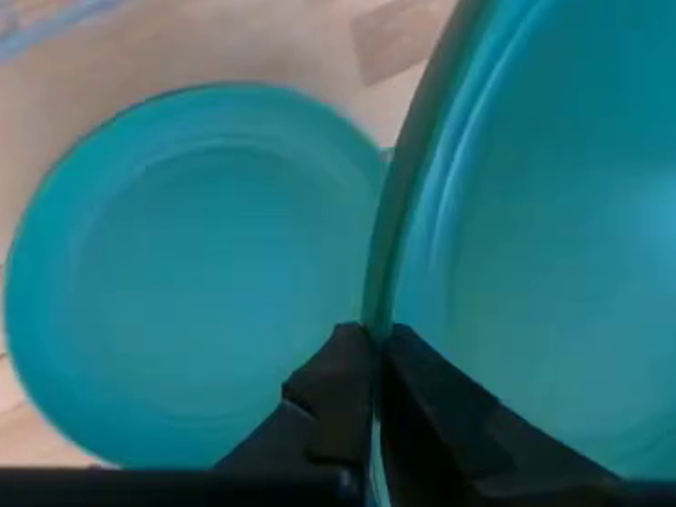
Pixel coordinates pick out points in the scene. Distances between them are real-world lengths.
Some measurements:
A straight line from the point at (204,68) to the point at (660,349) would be 26.8 cm long.
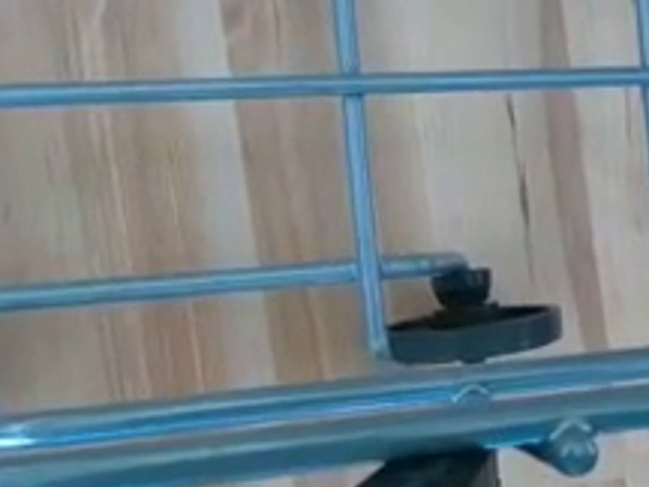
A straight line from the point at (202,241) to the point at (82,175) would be 3.1 cm long.
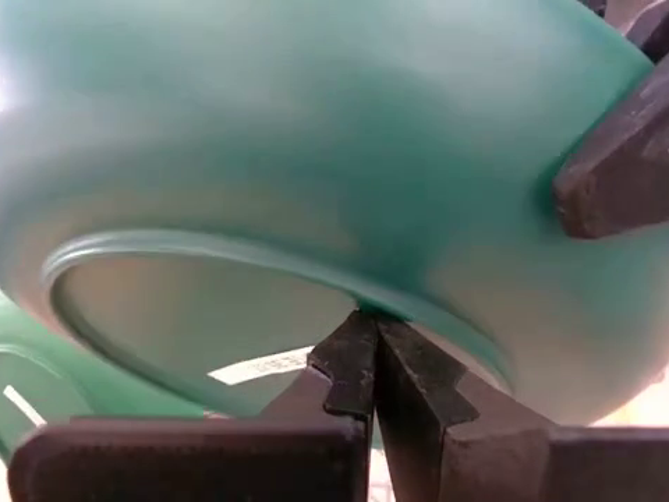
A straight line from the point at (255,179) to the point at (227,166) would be 0.6 cm long.
